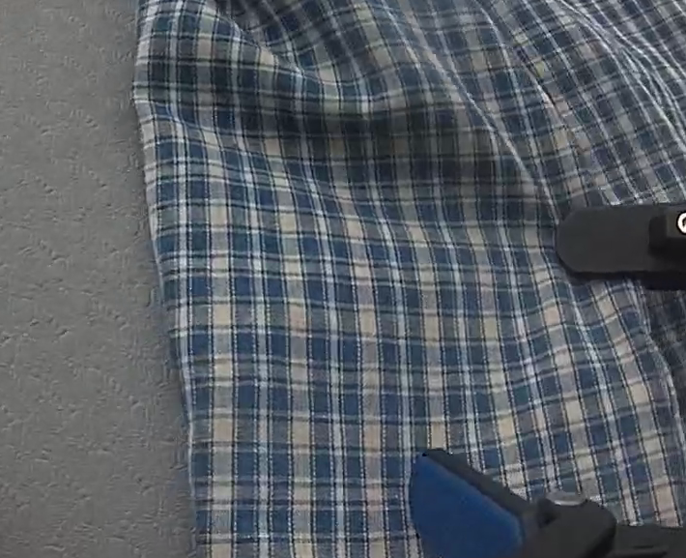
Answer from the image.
Q: What's the depth of the point at (398,296) in this frame?
A: Approx. 17.1 cm
Q: What's the distance from my viewpoint to the point at (66,436)?
A: Approx. 13.9 cm
Q: How far away does the point at (333,335) sit from the point where this was shot?
A: Approx. 16.0 cm
